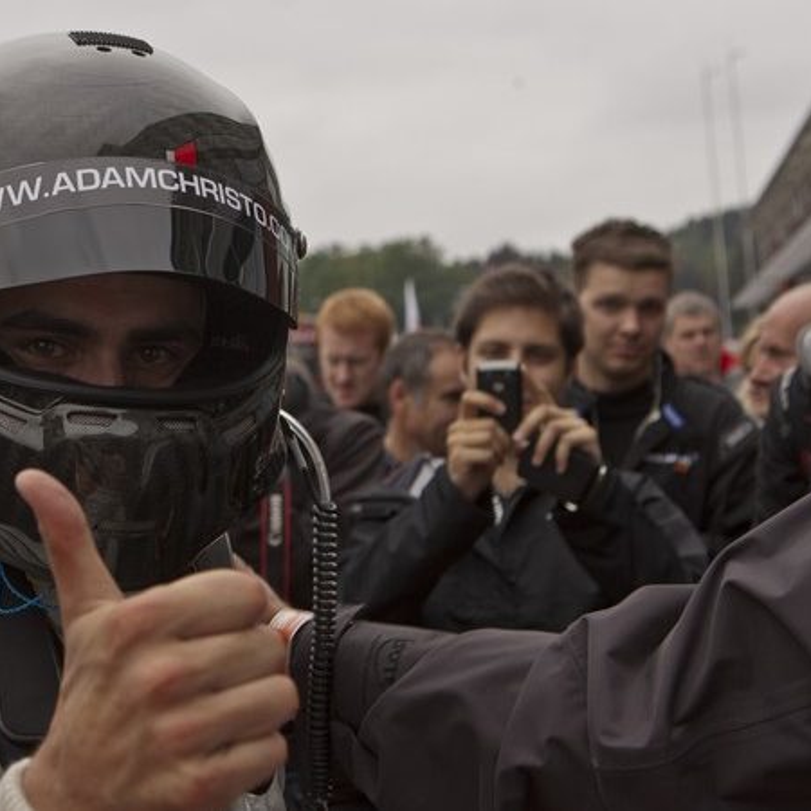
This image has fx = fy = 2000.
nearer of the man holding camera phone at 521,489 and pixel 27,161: Pixel 27,161
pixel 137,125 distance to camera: 219 cm
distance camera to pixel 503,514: 324 cm
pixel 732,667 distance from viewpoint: 194 cm
